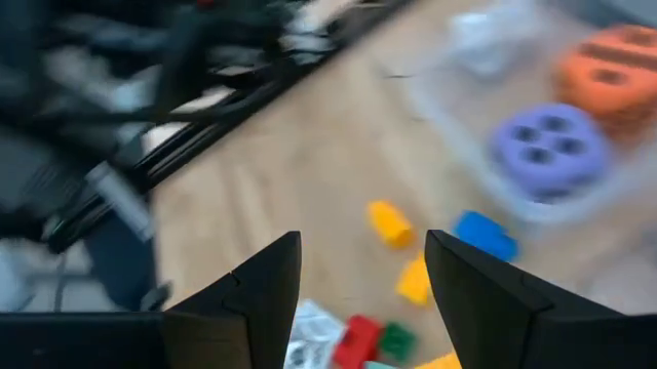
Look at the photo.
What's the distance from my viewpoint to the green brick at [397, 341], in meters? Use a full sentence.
In this image, the depth of the green brick at [397, 341] is roughly 0.342 m.
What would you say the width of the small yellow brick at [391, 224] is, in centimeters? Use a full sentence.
The small yellow brick at [391, 224] has a width of 3.6 cm.
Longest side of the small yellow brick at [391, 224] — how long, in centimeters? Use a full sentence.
At its longest, the small yellow brick at [391, 224] measures roughly 6.6 cm.
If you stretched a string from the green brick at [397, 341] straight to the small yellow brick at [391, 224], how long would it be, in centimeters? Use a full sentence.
Between the green brick at [397, 341] and the small yellow brick at [391, 224], the distance is 12.3 cm.
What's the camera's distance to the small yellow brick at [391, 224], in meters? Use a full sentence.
The distance from the camera to the small yellow brick at [391, 224] is 0.383 m.
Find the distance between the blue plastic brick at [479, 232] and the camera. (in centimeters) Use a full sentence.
The blue plastic brick at [479, 232] has a depth from the camera of 34.1 cm.
